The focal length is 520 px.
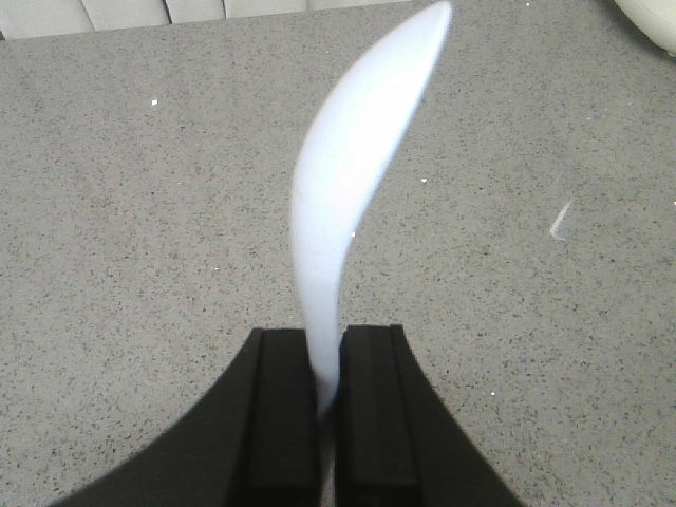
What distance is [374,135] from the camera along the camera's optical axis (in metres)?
0.09

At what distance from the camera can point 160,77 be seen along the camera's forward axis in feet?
1.79

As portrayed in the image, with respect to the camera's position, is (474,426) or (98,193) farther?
(98,193)

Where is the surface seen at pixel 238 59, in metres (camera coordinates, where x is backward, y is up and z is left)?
(-0.562, 0.184, 0.094)

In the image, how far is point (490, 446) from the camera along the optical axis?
344 mm

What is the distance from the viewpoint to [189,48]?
1.876ft

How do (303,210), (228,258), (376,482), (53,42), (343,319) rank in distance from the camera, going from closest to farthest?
1. (376,482)
2. (303,210)
3. (343,319)
4. (228,258)
5. (53,42)

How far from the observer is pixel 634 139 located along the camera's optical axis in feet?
1.61

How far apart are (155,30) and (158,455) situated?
601 millimetres

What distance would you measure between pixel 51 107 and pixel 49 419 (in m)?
0.31

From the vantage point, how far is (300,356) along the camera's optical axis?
100 millimetres

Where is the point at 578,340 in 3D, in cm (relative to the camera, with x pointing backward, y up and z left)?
(-38.3, -7.9, -18.4)

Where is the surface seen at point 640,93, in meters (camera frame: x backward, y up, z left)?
(-0.526, 0.138, -0.314)

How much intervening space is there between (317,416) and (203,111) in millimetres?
472

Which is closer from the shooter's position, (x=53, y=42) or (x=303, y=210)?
(x=303, y=210)

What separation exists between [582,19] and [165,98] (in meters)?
0.47

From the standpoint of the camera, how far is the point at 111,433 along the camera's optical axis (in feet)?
1.15

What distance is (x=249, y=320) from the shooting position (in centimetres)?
39.2

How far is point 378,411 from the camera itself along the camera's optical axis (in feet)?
0.28

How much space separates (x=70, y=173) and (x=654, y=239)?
1.652ft

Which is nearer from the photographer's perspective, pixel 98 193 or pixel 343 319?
pixel 343 319

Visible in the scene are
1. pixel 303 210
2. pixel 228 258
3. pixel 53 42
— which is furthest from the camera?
pixel 53 42

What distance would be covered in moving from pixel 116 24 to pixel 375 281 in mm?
412
